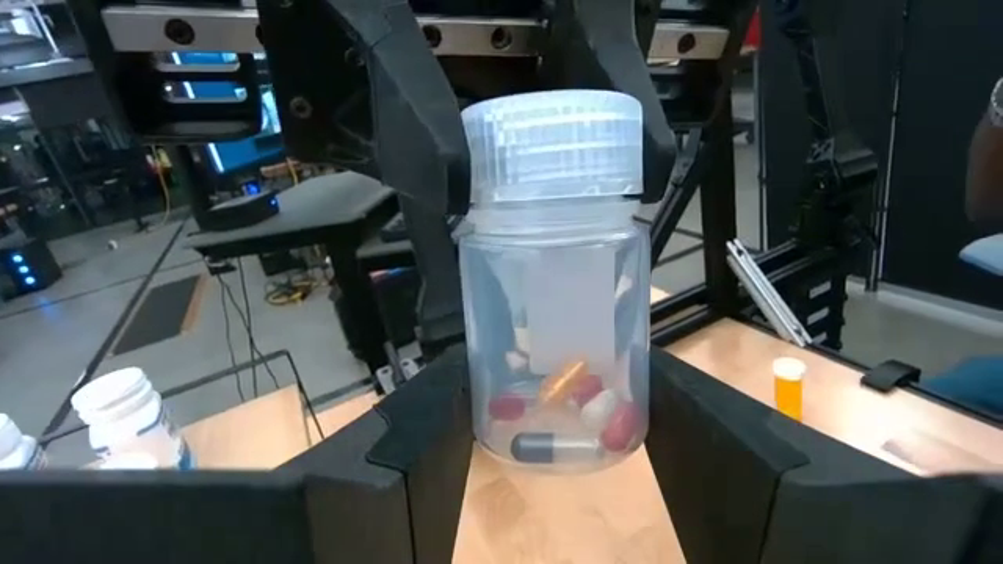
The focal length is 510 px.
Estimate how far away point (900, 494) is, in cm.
4.2
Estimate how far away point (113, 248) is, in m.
4.916
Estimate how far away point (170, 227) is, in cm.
507.2
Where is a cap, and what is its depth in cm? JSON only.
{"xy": [555, 140], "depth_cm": 7.6}
